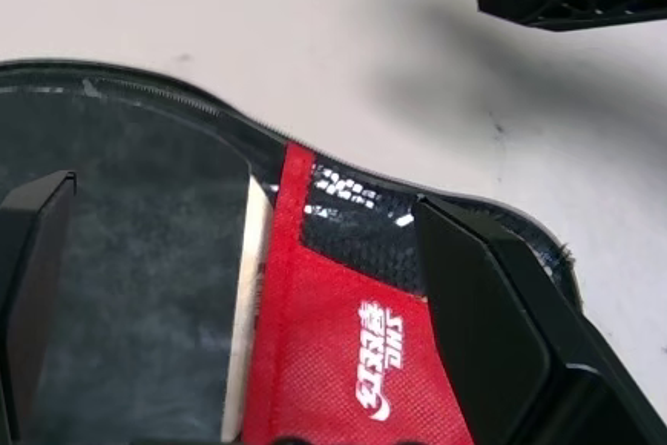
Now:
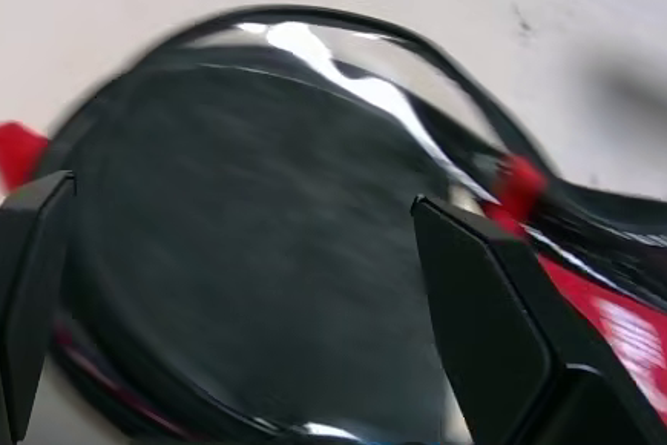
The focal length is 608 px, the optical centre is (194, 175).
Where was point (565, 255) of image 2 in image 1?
hidden
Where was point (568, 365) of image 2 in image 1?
on the gripper
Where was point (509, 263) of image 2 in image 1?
on the gripper
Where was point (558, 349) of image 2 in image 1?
on the gripper
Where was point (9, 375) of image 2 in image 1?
on the gripper
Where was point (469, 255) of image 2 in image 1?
on the gripper
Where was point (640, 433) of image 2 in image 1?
on the gripper
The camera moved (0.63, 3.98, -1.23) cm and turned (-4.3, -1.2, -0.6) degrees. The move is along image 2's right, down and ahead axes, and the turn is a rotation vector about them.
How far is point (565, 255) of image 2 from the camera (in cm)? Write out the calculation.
Match in image 1: hidden, so can't triangulate
Depth ≈ 22.6 cm
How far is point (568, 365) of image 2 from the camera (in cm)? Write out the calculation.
Match in image 1: it moves with the camera, so can't triangulate
Depth ≈ 7.7 cm
